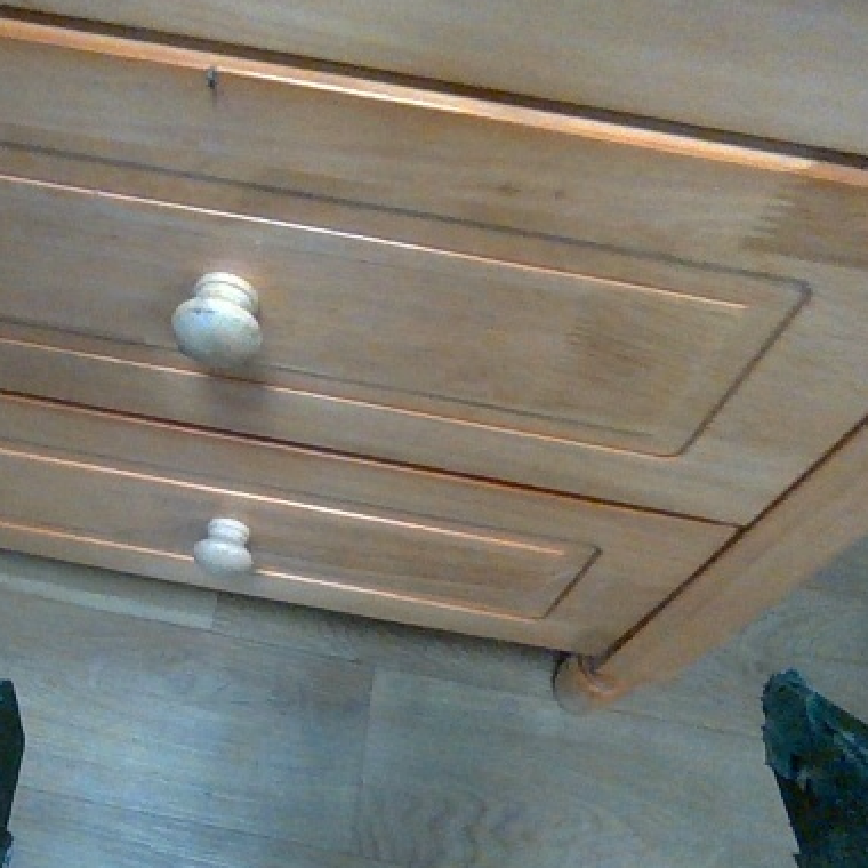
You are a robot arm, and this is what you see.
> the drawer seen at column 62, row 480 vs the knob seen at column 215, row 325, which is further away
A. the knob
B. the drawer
B
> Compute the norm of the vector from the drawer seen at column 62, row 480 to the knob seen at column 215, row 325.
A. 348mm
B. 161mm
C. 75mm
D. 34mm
B
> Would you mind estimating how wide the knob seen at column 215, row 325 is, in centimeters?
2.3cm
